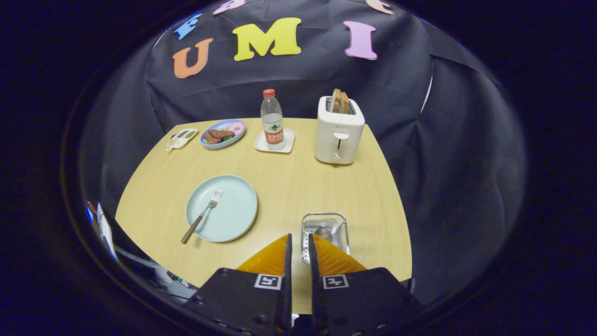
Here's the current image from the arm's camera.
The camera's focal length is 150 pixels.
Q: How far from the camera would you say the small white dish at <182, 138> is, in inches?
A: Around 21.5in.
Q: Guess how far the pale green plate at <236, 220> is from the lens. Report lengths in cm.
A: Its depth is about 31.4cm.
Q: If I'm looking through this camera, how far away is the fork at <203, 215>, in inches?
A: Looks like 11.8in.
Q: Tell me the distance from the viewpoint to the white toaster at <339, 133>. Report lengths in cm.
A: Roughly 35.3cm.
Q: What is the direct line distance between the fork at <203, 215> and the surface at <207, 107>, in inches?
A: That's roughly 30.5in.
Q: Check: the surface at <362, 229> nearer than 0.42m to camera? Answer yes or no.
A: Yes.
